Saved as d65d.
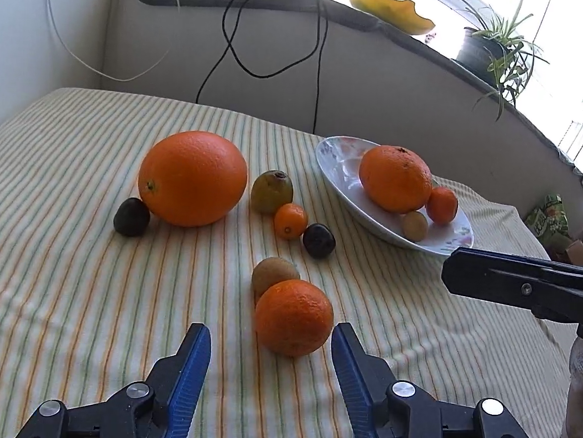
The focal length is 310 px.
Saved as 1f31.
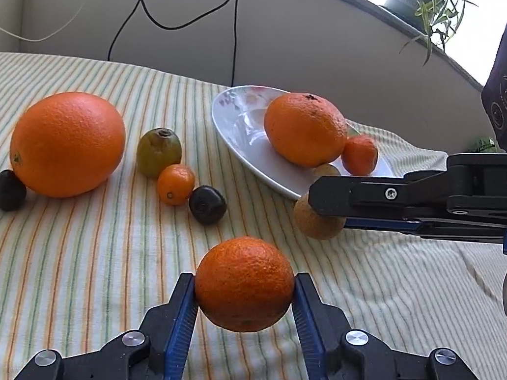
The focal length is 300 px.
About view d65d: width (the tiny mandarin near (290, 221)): 2.5 centimeters
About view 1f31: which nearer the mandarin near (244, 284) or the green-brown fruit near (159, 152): the mandarin
